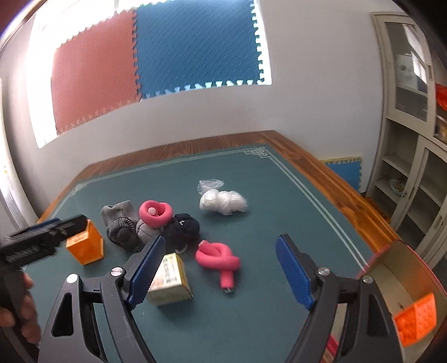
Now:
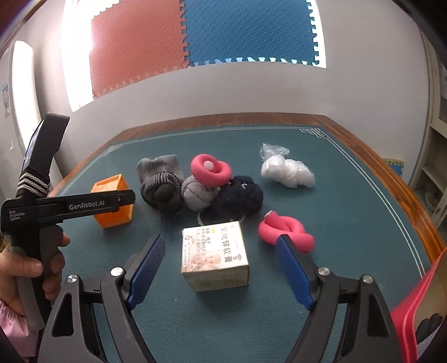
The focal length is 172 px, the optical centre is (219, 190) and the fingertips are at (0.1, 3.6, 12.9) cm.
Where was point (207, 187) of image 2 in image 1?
[154, 227]
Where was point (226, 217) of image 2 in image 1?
[171, 248]
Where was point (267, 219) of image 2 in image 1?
[200, 247]
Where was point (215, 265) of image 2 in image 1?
[161, 286]
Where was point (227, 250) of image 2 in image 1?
[167, 275]
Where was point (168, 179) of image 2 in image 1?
[125, 223]
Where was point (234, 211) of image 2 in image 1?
[176, 243]
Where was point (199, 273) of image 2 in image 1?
[152, 292]
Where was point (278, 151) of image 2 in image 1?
[213, 185]
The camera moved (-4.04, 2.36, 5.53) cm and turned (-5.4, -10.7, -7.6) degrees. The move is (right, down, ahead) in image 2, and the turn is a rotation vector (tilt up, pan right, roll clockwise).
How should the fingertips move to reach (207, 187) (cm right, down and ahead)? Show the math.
Same point in image 1: (154, 227)
Lens distortion: too large to triangulate
Depth by eye ≈ 19.6 cm
Right of the camera = (x − centre x) × depth ÷ focal length = (207 − 219) × 19.6 ÷ 172 = -1.4 cm
Down from the camera = (y − centre y) × depth ÷ focal length = (187 − 190) × 19.6 ÷ 172 = -0.3 cm
Offset = (right, down, depth) − fingertips = (-1.4, -0.3, 19.6) − (0.1, 3.6, 12.9) = (-1.5, -3.9, 6.7) cm
Would closing now pinch that exact spot? no
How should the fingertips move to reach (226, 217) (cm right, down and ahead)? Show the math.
Same point in image 1: (171, 248)
Lens distortion: too large to triangulate
Depth by eye ≈ 18.8 cm
Right of the camera = (x − centre x) × depth ÷ focal length = (226 − 219) × 18.8 ÷ 172 = 0.8 cm
Down from the camera = (y − centre y) × depth ÷ focal length = (217 − 190) × 18.8 ÷ 172 = 3.0 cm
Offset = (right, down, depth) − fingertips = (0.8, 3.0, 18.8) − (0.1, 3.6, 12.9) = (0.7, -0.6, 5.9) cm
Would closing now pinch that exact spot? no
